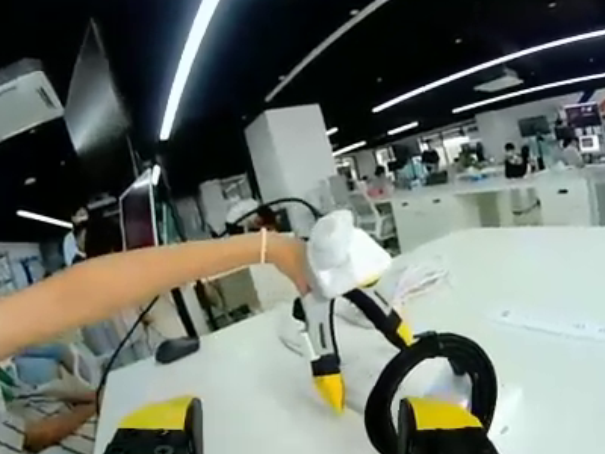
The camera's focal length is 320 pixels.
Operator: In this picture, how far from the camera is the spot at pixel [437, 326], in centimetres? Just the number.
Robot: 46.2
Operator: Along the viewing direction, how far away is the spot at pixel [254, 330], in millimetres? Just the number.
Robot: 654
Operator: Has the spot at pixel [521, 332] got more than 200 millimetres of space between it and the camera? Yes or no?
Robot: yes
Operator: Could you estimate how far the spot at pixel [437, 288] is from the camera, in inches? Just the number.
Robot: 24.3
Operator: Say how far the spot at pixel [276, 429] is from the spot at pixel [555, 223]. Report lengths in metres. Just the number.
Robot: 2.207
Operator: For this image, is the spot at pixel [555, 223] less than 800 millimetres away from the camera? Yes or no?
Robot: no
